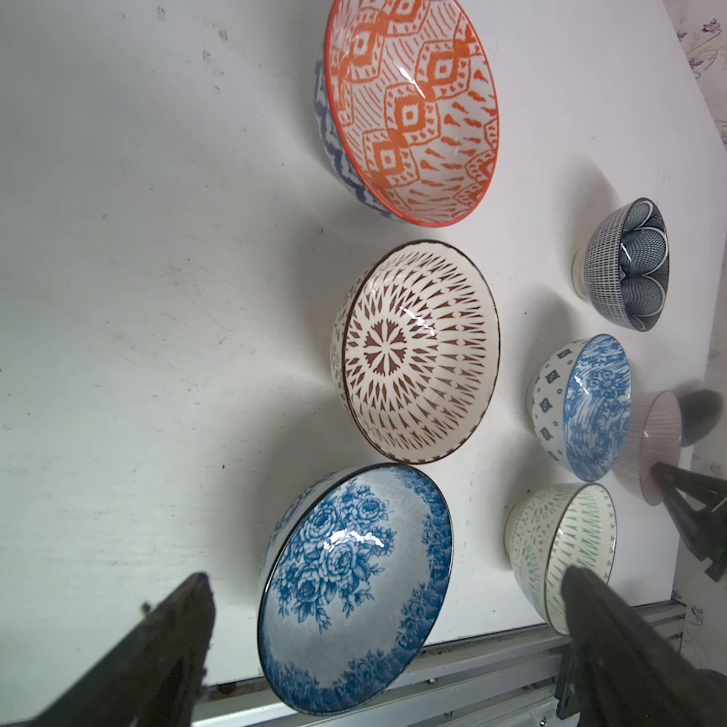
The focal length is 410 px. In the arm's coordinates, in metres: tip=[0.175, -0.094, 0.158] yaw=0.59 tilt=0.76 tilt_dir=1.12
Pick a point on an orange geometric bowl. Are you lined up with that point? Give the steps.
Orange geometric bowl: pixel (407, 102)
Spot straight below the gripper: (208, 436)
Offset right in the picture ≈ 0.121 m
Offset up in the picture ≈ 0.181 m
Picture right, in the arm's axes = (cos(yaw), sin(yaw)) = (cos(0.59), sin(0.59)) = (0.831, 0.556)
Picture up, in the arm's axes = (-sin(yaw), cos(yaw)) = (-0.556, 0.831)
Move = offset right · picture right + offset up · picture up = 0.121 · (0.831, 0.556) + 0.181 · (-0.556, 0.831) = (0.000, 0.218) m
New position = tip + move = (0.175, -0.094) + (0.000, 0.218) = (0.175, 0.124) m
Distance to move = √(0.000² + 0.218²) = 0.218 m
Lined up (within 0.02 m)? 0.218 ≥ 0.02, so no
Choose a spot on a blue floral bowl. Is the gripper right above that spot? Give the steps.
Blue floral bowl: pixel (354, 569)
Spot straight below the gripper: (208, 436)
Offset right in the picture ≈ 0.077 m
Offset up in the picture ≈ -0.091 m
Picture right, in the arm's axes = (cos(yaw), sin(yaw)) = (cos(0.59), sin(0.59)) = (0.831, 0.556)
Picture up, in the arm's axes = (-sin(yaw), cos(yaw)) = (-0.556, 0.831)
Move = offset right · picture right + offset up · picture up = 0.077 · (0.831, 0.556) + (-0.091) · (-0.556, 0.831) = (0.115, -0.033) m
New position = tip + move = (0.175, -0.094) + (0.115, -0.033) = (0.290, -0.127) m
Distance to move = √(0.115² + (-0.033)²) = 0.120 m
Lined up (within 0.02 m)? 0.120 ≥ 0.02, so no
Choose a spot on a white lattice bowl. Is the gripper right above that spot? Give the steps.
White lattice bowl: pixel (415, 329)
Spot straight below the gripper: (208, 436)
Offset right in the picture ≈ 0.124 m
Offset up in the picture ≈ 0.049 m
Picture right, in the arm's axes = (cos(yaw), sin(yaw)) = (cos(0.59), sin(0.59)) = (0.831, 0.556)
Picture up, in the arm's axes = (-sin(yaw), cos(yaw)) = (-0.556, 0.831)
Move = offset right · picture right + offset up · picture up = 0.124 · (0.831, 0.556) + 0.049 · (-0.556, 0.831) = (0.076, 0.110) m
New position = tip + move = (0.175, -0.094) + (0.076, 0.110) = (0.251, 0.016) m
Distance to move = √(0.076² + 0.110²) = 0.134 m
Lined up (within 0.02 m)? 0.134 ≥ 0.02, so no
